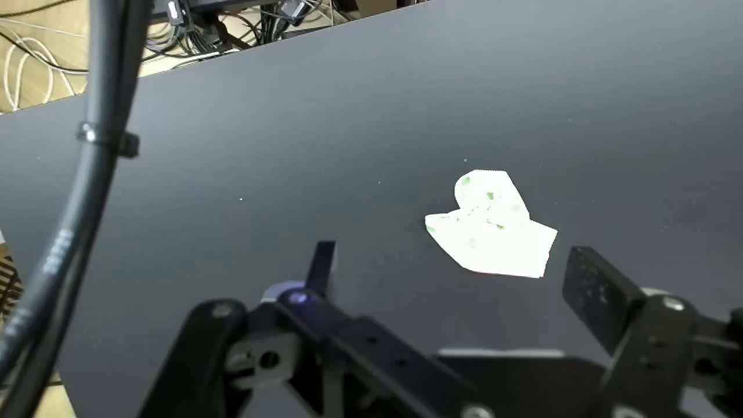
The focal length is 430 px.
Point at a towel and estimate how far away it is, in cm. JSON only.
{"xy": [490, 238], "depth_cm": 59.8}
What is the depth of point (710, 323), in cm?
11.5
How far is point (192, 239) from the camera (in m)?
0.627
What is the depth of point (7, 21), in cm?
159.4
